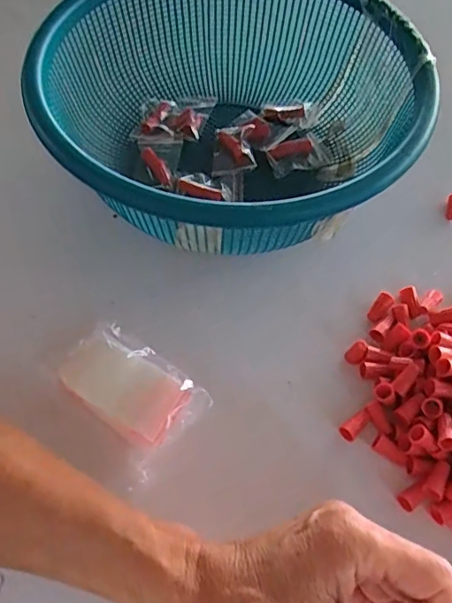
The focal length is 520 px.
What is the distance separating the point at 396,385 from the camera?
344 mm

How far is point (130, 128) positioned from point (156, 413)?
274 millimetres

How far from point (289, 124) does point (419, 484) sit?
0.321 metres

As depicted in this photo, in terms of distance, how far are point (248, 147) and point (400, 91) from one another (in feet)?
0.436

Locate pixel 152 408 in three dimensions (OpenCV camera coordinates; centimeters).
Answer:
(-4.6, 6.8, 33.4)

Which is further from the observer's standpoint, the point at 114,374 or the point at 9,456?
the point at 114,374

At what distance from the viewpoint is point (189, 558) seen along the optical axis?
0.257 meters

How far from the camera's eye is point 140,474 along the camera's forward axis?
1.062 ft

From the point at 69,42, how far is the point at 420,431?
0.412m

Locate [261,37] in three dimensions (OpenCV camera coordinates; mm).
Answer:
(35, -259, 498)

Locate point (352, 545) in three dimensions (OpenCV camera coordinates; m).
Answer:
(0.057, 0.109, 0.240)

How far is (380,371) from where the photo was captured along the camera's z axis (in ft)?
1.180

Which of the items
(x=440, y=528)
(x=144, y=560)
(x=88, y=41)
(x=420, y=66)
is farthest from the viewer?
(x=88, y=41)

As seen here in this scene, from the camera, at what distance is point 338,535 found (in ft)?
0.796

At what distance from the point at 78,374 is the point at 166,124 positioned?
25.2 cm

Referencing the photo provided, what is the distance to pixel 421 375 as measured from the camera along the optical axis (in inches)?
13.70

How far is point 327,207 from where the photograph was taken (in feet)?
0.996

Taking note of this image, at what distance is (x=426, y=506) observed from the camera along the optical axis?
32.3cm

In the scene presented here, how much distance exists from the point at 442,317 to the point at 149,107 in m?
0.322

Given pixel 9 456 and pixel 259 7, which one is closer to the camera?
pixel 9 456

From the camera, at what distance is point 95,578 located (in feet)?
0.859

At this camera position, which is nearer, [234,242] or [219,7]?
[234,242]

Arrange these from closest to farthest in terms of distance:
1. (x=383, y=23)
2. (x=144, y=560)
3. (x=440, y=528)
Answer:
(x=144, y=560) → (x=440, y=528) → (x=383, y=23)
